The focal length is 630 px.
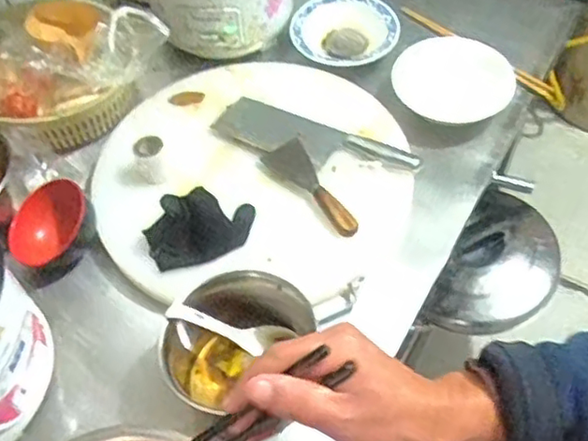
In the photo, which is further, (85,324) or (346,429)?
(85,324)

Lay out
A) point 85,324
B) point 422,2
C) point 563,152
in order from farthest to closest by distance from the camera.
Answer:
point 563,152
point 422,2
point 85,324

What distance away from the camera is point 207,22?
0.923 meters

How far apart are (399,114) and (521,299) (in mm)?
471

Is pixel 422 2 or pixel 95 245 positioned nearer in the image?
pixel 95 245

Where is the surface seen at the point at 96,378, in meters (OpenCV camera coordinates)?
(-0.242, 0.195, 0.796)

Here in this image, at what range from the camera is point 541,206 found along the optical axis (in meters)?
1.797

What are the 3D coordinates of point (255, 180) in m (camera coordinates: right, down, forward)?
(-0.052, -0.054, 0.846)

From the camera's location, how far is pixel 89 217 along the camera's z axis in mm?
788

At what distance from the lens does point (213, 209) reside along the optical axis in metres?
0.766

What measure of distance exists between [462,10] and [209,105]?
0.495 m

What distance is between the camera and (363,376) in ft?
1.266

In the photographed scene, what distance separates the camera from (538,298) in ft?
3.764

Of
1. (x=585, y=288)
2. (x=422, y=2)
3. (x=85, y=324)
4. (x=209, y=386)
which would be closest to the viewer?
(x=209, y=386)

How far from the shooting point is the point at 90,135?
90.4cm

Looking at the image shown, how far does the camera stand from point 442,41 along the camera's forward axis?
0.994 metres

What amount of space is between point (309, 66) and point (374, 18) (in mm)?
143

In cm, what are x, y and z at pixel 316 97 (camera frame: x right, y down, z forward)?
(3.2, -17.9, 91.5)

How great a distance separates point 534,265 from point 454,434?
840mm

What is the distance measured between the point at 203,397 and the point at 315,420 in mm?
352

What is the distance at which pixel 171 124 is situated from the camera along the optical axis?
89.5 cm

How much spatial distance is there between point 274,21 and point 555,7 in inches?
19.79

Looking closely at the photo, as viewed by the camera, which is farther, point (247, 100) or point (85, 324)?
point (247, 100)
